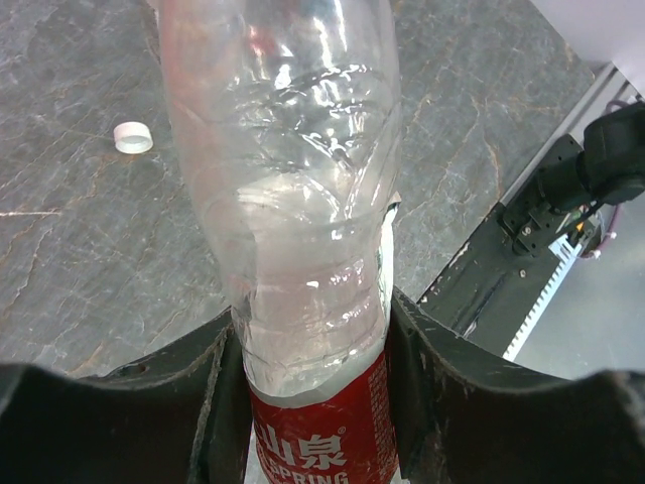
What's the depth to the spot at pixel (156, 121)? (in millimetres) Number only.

377

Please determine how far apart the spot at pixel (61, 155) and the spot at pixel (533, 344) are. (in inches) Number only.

20.7

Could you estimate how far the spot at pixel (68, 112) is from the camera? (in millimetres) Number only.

352

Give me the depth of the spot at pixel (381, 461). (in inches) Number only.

4.3

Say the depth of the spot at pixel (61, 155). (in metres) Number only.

0.343

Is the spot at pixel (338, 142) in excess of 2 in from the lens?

Yes.

